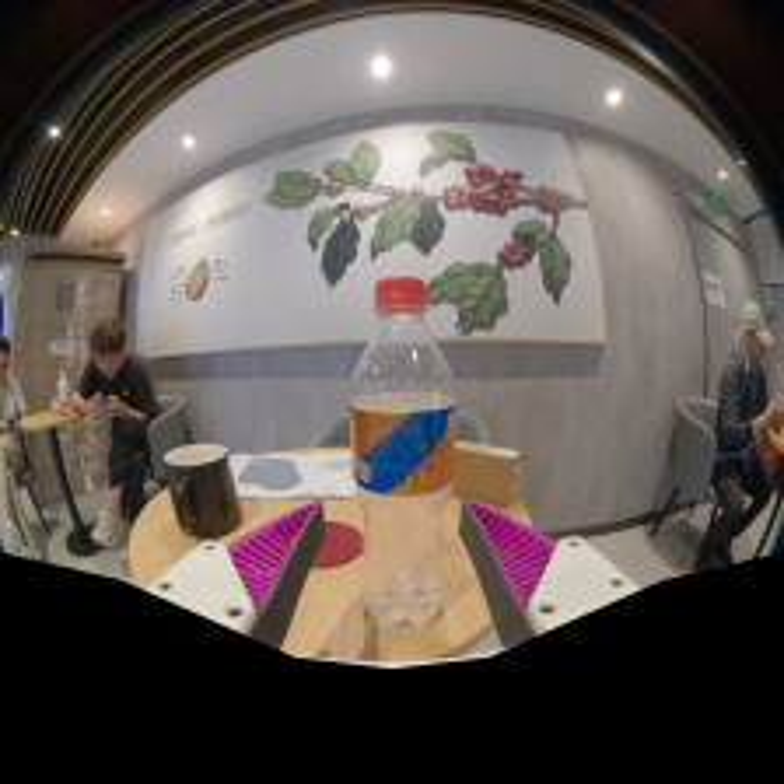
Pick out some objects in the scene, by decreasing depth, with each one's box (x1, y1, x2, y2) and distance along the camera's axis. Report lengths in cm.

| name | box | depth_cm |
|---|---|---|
| gray chair | [147, 396, 189, 486] | 144.2 |
| coffee plant wall picture | [262, 130, 588, 336] | 127.0 |
| gray chair | [312, 406, 490, 448] | 117.7 |
| white paper placemat | [231, 452, 354, 500] | 49.7 |
| brown cardboard box | [455, 441, 522, 508] | 39.5 |
| red round coaster | [312, 522, 364, 567] | 30.3 |
| black mug | [164, 444, 242, 539] | 27.8 |
| small round table | [130, 490, 532, 662] | 18.9 |
| clear plastic bottle | [350, 276, 455, 626] | 16.0 |

